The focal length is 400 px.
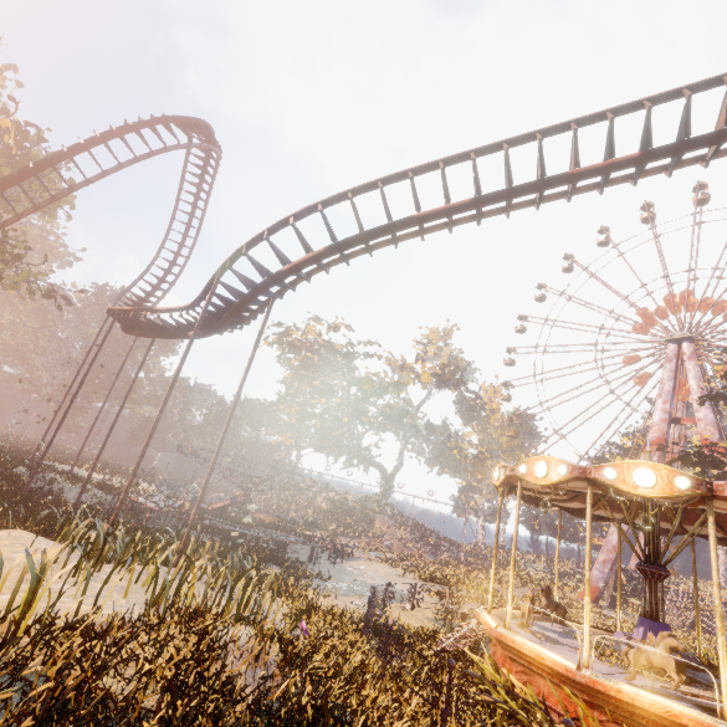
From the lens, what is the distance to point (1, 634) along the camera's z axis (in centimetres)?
469

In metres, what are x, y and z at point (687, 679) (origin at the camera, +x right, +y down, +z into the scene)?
(7.25, 7.03, 9.08)

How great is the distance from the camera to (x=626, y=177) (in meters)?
11.9

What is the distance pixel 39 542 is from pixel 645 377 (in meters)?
54.0

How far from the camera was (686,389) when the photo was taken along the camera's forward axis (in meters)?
40.8

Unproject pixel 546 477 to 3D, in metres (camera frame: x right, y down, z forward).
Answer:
(4.14, 2.57, 9.08)

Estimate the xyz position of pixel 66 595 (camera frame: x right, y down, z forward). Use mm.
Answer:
(-5143, 4008, 7041)

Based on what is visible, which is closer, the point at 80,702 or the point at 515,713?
the point at 80,702

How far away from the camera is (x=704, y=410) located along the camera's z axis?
37.1 metres

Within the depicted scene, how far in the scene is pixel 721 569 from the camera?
70506 millimetres

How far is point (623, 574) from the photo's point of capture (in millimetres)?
40632

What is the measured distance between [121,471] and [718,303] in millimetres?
66154

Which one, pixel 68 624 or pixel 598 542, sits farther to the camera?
pixel 598 542

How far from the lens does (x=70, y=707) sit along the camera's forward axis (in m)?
4.01

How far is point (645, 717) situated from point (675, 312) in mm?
49404

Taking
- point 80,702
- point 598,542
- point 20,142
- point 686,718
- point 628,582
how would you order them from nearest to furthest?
point 80,702 < point 686,718 < point 20,142 < point 628,582 < point 598,542

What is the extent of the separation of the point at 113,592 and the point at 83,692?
448 cm

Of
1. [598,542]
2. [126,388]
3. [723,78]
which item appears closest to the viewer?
[723,78]

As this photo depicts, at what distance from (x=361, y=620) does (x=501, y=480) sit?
6099 millimetres

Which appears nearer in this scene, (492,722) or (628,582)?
(492,722)

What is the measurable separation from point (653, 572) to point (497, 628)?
4258mm

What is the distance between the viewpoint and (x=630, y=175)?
1183 cm

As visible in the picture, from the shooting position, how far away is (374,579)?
20971 mm
